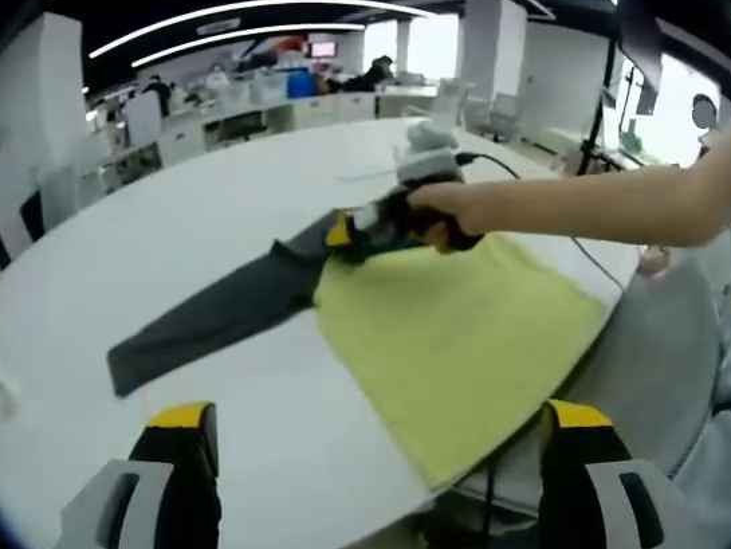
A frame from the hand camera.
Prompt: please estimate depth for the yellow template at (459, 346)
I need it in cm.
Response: About 29.5 centimeters

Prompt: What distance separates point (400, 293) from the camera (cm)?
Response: About 35.7 centimeters

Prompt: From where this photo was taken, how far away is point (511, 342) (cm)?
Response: About 29.6 centimeters

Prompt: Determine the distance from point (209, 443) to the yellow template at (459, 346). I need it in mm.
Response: About 275 millimeters

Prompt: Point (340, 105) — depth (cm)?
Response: About 223.1 centimeters

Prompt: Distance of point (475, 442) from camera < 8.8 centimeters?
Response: No

